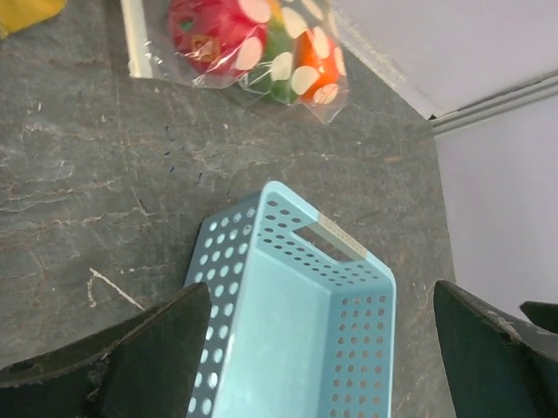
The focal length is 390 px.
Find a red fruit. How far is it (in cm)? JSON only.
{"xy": [218, 34], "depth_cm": 29.8}
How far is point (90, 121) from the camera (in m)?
0.269
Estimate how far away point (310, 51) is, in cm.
36.6
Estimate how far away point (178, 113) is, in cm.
33.1
